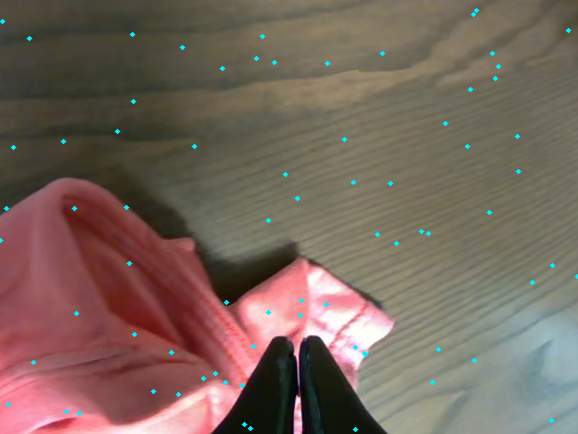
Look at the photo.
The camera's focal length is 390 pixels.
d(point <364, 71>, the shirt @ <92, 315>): 0.168 meters
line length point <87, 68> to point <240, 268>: 0.105 meters
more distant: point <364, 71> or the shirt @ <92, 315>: point <364, 71>
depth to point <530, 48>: 0.250 meters
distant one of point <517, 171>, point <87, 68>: point <517, 171>
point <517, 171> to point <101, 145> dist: 0.238 meters
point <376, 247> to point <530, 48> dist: 0.173 meters
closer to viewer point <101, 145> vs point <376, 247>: point <101, 145>
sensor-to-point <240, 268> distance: 0.181 meters
